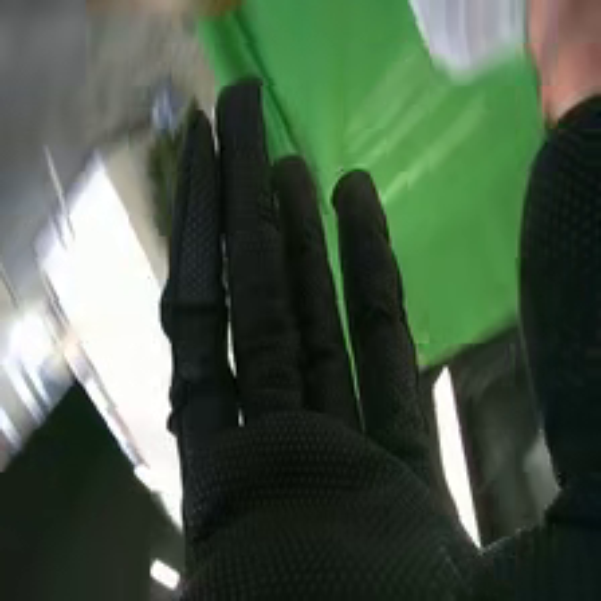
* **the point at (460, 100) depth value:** 46 inches
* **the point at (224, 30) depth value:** 53 inches
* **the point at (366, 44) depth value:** 48 inches
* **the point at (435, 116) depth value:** 47 inches
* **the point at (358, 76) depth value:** 49 inches
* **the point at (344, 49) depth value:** 49 inches
